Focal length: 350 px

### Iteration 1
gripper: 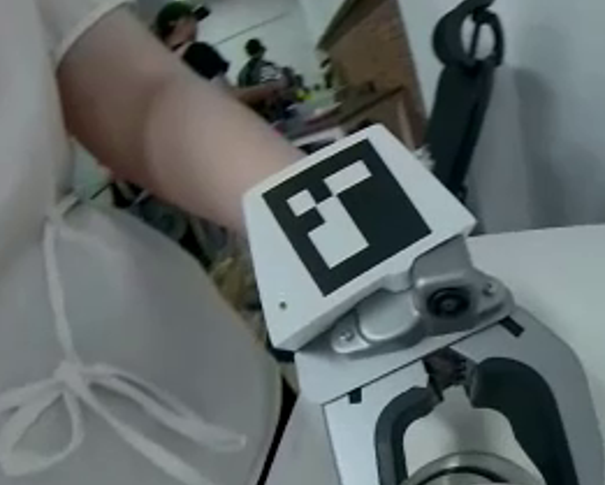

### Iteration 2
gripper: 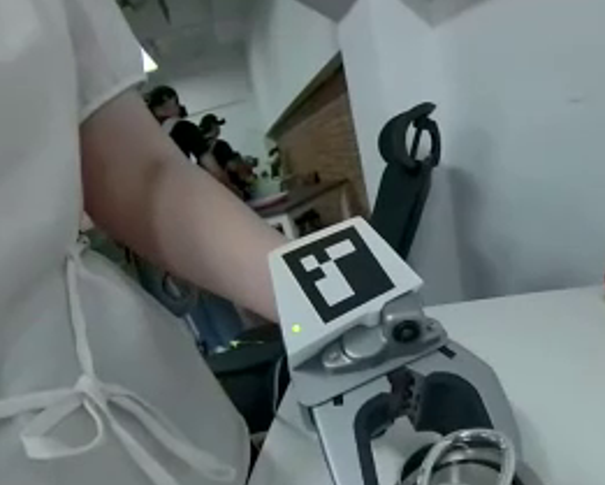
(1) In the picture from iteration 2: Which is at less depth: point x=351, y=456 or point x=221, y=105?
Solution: That's point x=351, y=456.
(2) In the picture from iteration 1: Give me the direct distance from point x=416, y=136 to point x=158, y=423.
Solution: Close to 2.42m.
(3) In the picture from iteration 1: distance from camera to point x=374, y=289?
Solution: Somewhere near 0.14m.
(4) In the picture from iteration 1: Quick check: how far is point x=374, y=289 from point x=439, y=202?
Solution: ~0.04m
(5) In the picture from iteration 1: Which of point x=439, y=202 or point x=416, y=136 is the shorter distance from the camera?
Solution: Point x=439, y=202 is closer to the camera.
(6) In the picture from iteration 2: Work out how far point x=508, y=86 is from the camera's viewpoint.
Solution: 0.81m, roughly.
